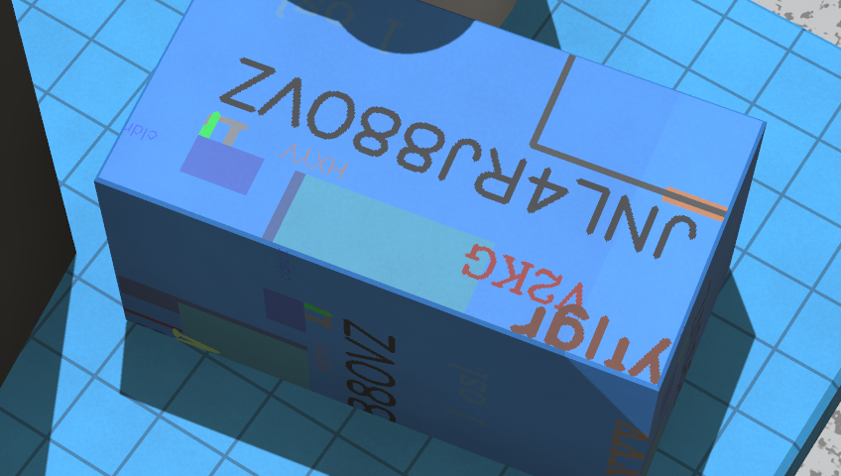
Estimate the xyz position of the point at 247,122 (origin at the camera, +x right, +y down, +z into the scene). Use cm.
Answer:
(-3.7, -2.5, 52.8)

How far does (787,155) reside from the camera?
60.5 cm

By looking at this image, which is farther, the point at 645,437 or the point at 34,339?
the point at 34,339

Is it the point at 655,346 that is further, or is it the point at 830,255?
the point at 830,255

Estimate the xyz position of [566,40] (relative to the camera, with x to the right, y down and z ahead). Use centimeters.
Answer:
(3.7, -5.0, 62.0)

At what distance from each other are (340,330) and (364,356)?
0.034 ft

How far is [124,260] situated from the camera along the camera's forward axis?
55.2 centimetres

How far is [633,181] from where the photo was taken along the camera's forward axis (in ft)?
1.71

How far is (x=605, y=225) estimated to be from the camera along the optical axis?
0.52 meters

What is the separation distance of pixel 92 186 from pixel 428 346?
115mm

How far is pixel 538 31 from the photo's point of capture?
62.1 cm

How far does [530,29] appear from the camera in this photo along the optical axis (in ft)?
2.04

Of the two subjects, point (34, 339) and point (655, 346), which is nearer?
point (655, 346)

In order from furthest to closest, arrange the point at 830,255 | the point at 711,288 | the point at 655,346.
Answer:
1. the point at 830,255
2. the point at 711,288
3. the point at 655,346

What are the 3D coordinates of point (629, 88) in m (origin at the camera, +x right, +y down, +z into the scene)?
(0.045, -0.032, 0.532)

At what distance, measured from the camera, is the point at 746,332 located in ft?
1.91

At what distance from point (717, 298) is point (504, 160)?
3.44 inches

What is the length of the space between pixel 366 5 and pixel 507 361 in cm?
8.6

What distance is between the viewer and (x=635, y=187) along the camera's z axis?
0.52 m

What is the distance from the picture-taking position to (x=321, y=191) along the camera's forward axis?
520mm

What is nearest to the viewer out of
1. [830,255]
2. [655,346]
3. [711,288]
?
[655,346]

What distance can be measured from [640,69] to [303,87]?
11.6cm

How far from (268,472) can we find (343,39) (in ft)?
0.34
